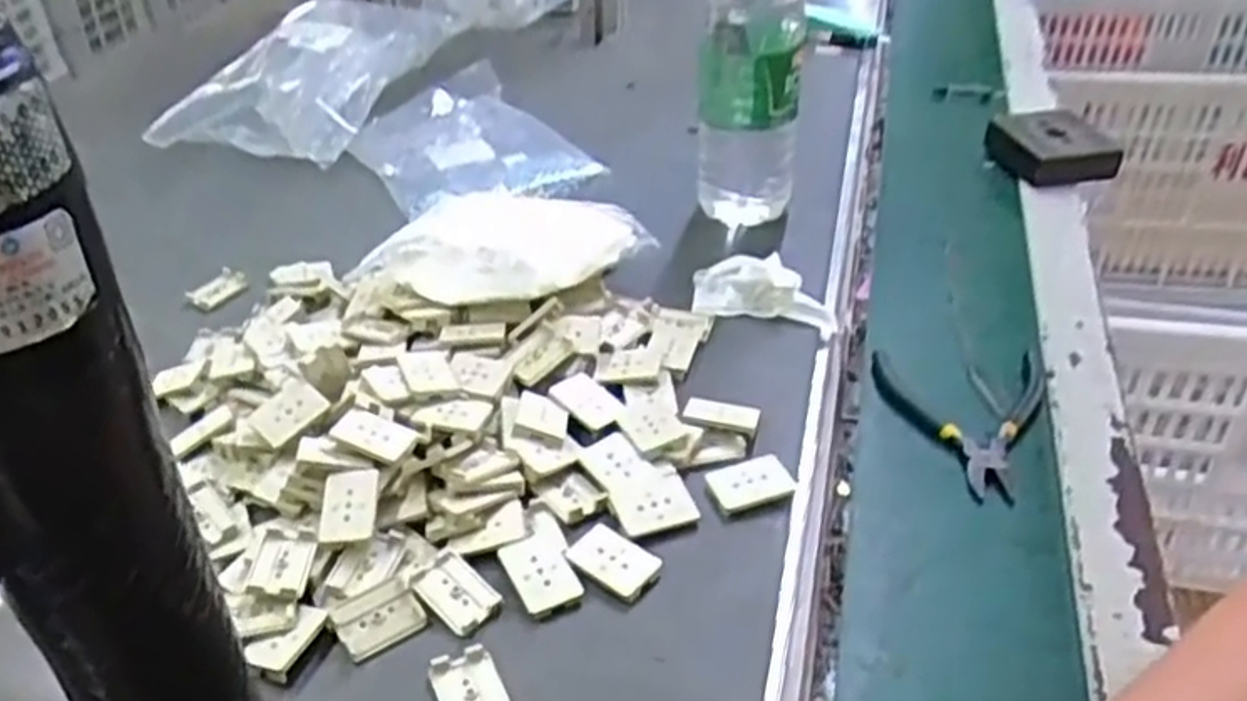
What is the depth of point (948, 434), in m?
0.56
